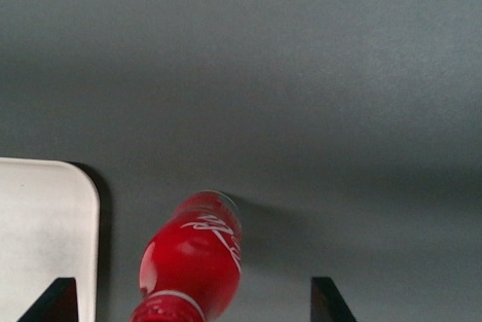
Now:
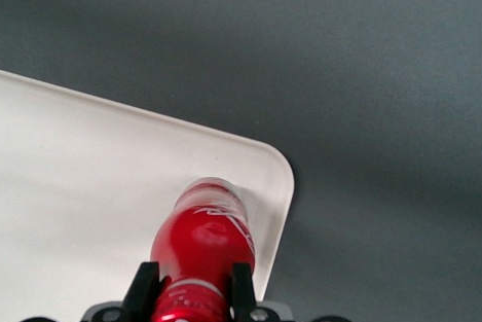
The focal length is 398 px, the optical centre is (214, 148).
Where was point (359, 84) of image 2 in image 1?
[146, 77]
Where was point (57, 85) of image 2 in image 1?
out of view
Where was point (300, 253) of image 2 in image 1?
[127, 262]
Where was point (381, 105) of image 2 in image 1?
[173, 93]
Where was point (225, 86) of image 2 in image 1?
[13, 110]
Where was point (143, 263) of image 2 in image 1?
on the gripper
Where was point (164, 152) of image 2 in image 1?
out of view
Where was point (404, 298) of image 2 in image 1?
[241, 285]
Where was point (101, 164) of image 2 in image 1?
out of view
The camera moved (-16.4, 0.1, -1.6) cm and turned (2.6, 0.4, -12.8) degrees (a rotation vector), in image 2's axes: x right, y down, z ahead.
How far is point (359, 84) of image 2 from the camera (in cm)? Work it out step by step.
In image 1: (146, 77)
Lens distortion: small
With the camera's turn undone = (146, 77) rotated by (-2.6, -0.4, 12.8) degrees = (159, 82)
Disparity in x = 159 - 359 = -200 px
Pixels from centre = 159 - 214 = -55 px
Depth = (focal length * move right - pixels from centre * move ahead) / disparity = (398 * (-16.4) - (-55) * (-1.6)) / (-200) = (-6527.2 - 88) / (-200) = -6615.2 / (-200) = 33.1 cm
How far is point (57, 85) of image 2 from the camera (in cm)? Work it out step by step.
In image 1: out of view, so can't triangulate
Estimated depth ≈ 33.9 cm
